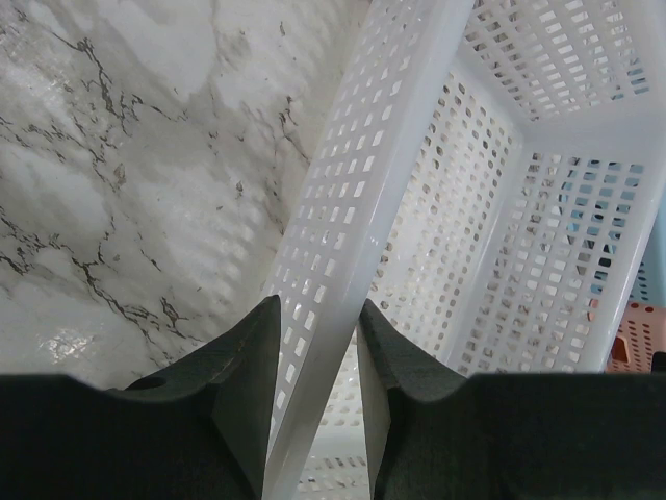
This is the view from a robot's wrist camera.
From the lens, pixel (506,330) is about 12.2 in away.
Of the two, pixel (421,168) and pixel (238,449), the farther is pixel (421,168).
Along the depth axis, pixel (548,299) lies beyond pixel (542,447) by 10.5 in.
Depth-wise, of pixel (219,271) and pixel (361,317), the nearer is pixel (361,317).
